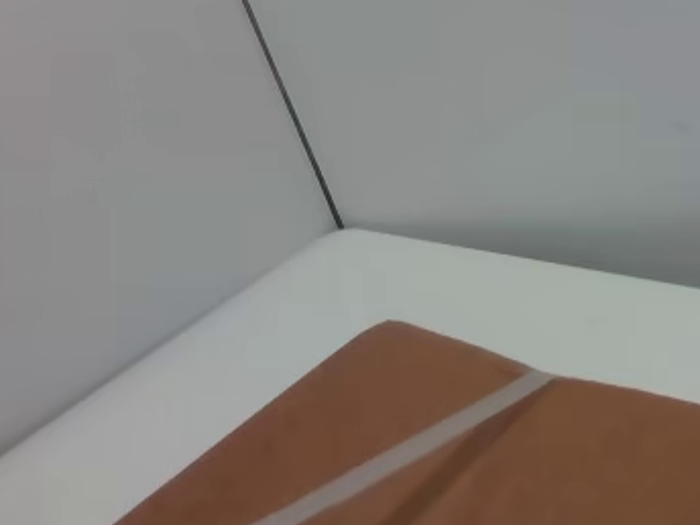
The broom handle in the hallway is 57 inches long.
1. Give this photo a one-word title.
Corner
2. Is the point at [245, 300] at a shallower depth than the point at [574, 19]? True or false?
False.
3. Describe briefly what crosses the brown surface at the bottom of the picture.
A pale grey diagonal strip
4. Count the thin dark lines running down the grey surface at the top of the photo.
There is one thin dark line.
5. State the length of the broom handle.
57 inches
